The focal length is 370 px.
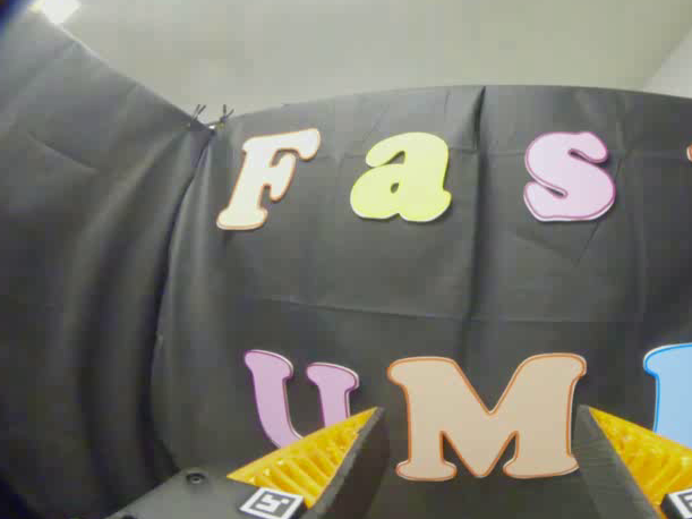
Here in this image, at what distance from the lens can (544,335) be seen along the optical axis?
61.6 centimetres

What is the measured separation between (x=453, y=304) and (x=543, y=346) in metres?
0.202

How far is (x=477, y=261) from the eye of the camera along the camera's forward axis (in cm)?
71.5

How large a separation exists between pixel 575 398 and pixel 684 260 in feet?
1.336

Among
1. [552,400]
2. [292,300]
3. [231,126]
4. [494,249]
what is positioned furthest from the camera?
[231,126]

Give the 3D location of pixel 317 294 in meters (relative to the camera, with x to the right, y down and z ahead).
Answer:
(-0.067, 0.087, 0.846)

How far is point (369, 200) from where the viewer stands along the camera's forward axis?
34.06 inches

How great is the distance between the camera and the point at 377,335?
758 mm

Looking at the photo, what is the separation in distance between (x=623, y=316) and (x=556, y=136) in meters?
0.512

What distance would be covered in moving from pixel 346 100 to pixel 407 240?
57.7 centimetres

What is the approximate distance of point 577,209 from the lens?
659 mm

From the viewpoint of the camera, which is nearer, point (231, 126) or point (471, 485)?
point (471, 485)

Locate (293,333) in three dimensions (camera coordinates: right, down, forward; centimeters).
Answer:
(-12.8, 18.9, 84.2)

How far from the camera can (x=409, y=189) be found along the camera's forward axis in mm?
831

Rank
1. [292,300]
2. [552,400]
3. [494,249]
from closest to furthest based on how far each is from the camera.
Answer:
[552,400]
[494,249]
[292,300]

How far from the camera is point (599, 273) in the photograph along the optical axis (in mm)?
601

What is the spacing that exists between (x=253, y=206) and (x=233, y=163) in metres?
0.228

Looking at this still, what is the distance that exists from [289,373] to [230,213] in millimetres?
532

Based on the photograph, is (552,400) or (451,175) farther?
(451,175)

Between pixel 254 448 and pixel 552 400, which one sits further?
pixel 254 448

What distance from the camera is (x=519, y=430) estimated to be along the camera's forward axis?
586mm

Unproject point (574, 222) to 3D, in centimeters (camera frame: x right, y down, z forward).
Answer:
(46.3, -9.2, 65.6)

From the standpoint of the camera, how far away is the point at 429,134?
2.848 ft
